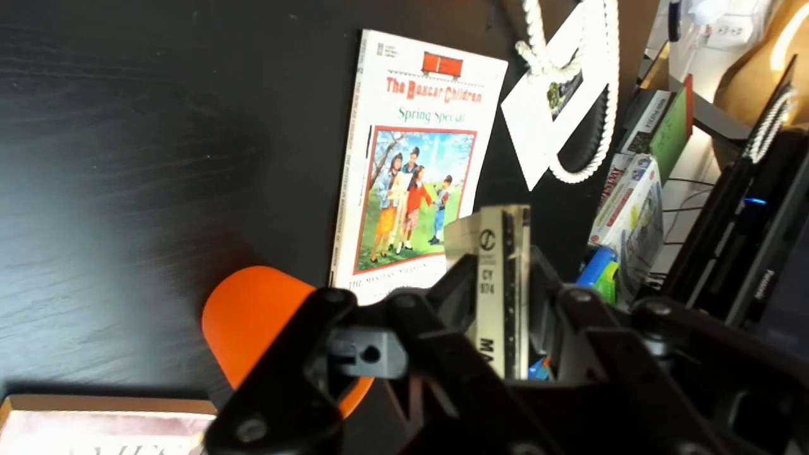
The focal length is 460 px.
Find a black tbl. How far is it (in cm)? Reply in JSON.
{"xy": [126, 189], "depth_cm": 21.9}
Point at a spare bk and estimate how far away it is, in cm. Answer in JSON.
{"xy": [108, 435], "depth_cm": 23.9}
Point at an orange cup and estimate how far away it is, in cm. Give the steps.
Position in the image: (255, 316)
Edge pixels: (213, 354), (279, 270)
Apparent size = sqrt((279 - 213)**2 + (354 - 270)**2) = 107 px
True size ~ 5.7 cm
Depth = focal length * true size / apparent size = 460 * 5.7 / 107 = 24.5 cm
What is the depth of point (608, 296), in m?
0.99
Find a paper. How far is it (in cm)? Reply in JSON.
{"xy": [528, 126], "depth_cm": 45.2}
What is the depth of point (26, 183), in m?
0.19
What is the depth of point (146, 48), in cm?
20.4
